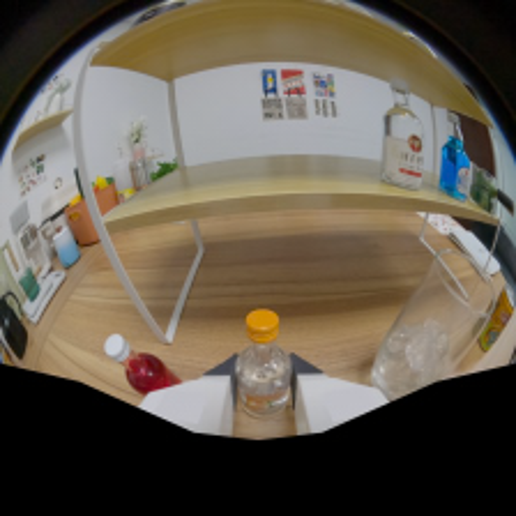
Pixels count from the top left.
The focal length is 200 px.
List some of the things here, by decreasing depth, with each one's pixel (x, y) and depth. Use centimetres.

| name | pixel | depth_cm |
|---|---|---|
| yellow package | [123, 196] | 51.0 |
| yellow package | [100, 183] | 44.4 |
| wooden shelf | [291, 180] | 13.0 |
| red bottle with white cap | [146, 372] | 11.0 |

